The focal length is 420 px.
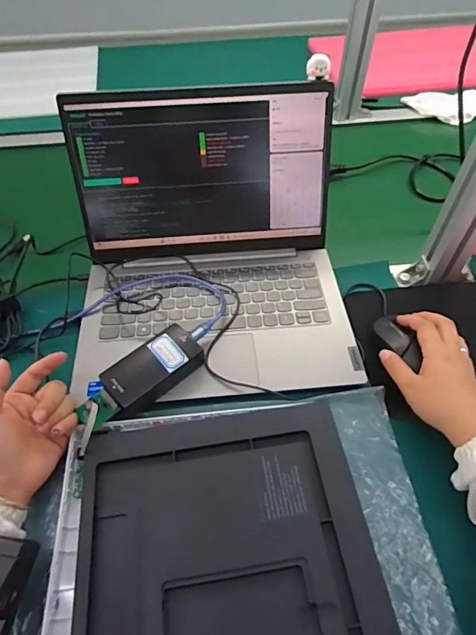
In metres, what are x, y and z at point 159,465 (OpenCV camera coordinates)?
(-0.076, 0.144, 0.413)

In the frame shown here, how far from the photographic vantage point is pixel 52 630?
1.146 ft

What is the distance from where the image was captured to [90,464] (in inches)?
16.40

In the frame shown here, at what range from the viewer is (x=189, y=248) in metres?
0.586

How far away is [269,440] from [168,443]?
0.329 ft

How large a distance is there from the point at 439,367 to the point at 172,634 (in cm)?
33.5

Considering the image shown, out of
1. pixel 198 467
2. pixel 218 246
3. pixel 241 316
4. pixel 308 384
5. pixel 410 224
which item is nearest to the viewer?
pixel 198 467

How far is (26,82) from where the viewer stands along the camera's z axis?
41.71 inches

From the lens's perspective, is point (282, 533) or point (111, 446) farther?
point (111, 446)

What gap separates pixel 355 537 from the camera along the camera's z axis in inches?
14.24

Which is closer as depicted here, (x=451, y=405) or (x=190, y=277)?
(x=451, y=405)

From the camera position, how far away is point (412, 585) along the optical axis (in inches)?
14.08

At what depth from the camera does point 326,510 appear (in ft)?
1.231

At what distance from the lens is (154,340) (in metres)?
0.465

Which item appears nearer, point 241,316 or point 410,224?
point 241,316

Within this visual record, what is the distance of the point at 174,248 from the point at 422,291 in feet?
1.104

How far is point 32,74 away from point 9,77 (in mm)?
56

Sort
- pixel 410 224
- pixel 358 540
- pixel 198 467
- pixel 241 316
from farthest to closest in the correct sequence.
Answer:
1. pixel 410 224
2. pixel 241 316
3. pixel 198 467
4. pixel 358 540

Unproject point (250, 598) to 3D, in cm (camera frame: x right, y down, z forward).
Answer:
(1.0, 22.9, 34.5)

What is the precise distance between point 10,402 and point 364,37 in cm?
78.4

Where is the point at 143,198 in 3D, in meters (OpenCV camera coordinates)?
(-0.122, -0.153, 0.547)

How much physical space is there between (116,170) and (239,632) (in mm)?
494

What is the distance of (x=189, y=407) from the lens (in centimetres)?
45.3
